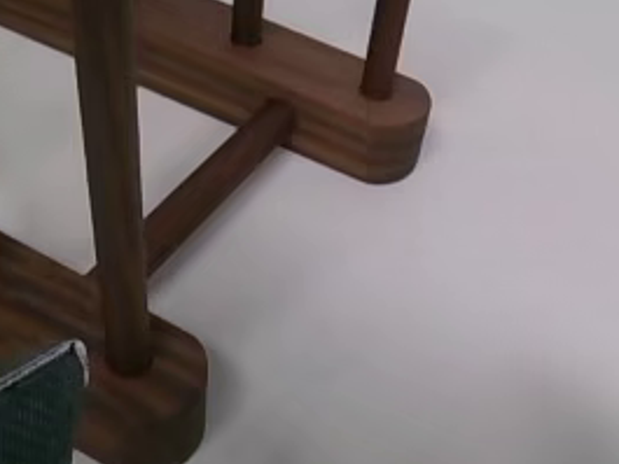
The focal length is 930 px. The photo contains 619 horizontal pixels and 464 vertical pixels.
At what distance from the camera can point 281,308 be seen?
0.196m

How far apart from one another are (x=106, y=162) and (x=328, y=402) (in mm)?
69

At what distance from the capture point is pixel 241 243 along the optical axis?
21.0 cm

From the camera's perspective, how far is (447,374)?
0.186 metres

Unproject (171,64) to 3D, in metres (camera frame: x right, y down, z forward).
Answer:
(-0.036, -0.043, 0.243)

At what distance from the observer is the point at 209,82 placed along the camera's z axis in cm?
24.0

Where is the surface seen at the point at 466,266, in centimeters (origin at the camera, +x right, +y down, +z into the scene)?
(3.6, 0.8, 21.0)

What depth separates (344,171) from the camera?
0.231 m

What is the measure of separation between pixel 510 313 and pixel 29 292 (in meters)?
0.100

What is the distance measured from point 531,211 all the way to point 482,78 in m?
0.053

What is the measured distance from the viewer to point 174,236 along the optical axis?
0.655 feet

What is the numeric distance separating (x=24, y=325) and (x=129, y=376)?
23mm

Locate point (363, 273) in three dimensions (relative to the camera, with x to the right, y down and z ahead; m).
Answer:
(0.012, 0.010, 0.206)

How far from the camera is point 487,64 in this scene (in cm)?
26.7

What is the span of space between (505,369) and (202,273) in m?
0.068

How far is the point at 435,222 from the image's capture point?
8.68 inches

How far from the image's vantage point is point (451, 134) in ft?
0.807
